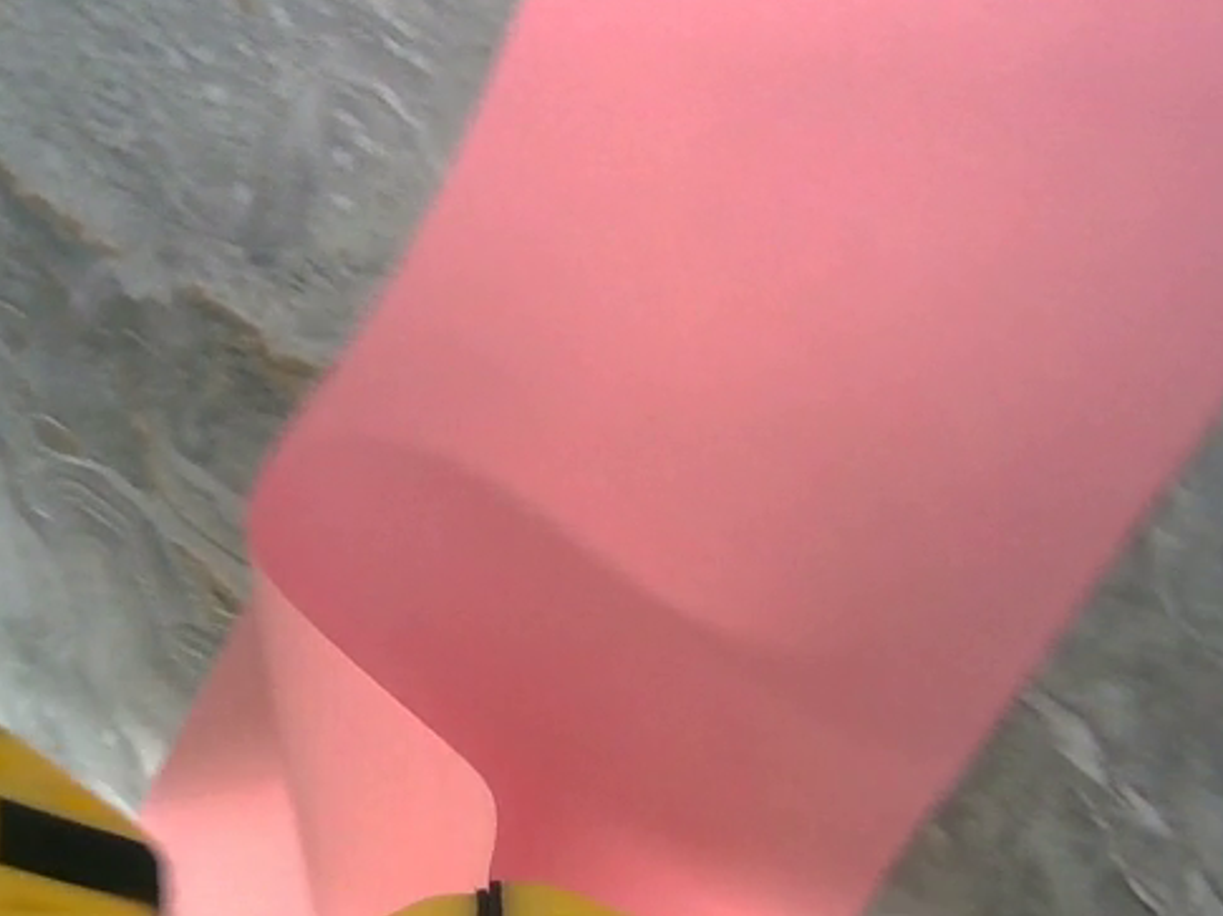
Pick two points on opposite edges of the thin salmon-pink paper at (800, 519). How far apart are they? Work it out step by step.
Real size ~ 9.5 cm
Endpoints: (386, 294), (1039, 650)
Size in pixels = sqrt((1039 - 386)**2 + (650 - 294)**2) = 744 px
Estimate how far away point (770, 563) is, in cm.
11.4
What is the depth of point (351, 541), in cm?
14.7
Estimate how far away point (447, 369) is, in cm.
13.7
